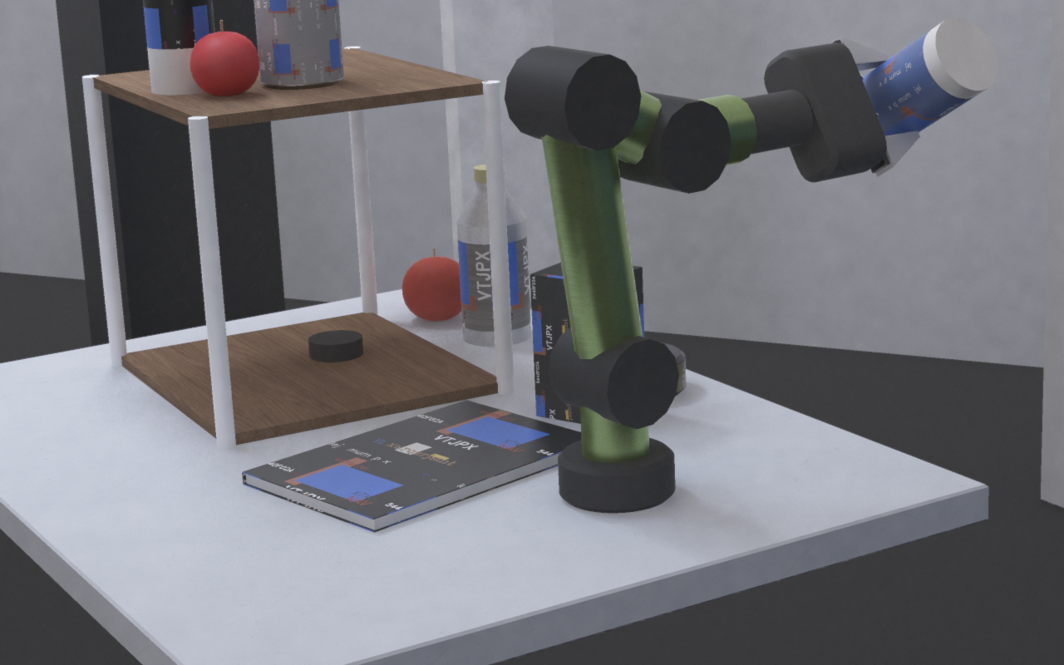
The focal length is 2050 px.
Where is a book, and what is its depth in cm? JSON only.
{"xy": [415, 465], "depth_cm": 164.7}
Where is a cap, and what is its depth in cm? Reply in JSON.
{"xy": [336, 346], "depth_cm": 194.3}
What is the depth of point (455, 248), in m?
3.42
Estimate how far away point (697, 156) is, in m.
1.52
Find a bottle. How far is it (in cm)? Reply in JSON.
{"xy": [480, 268], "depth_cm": 199.4}
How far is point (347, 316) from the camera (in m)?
2.11
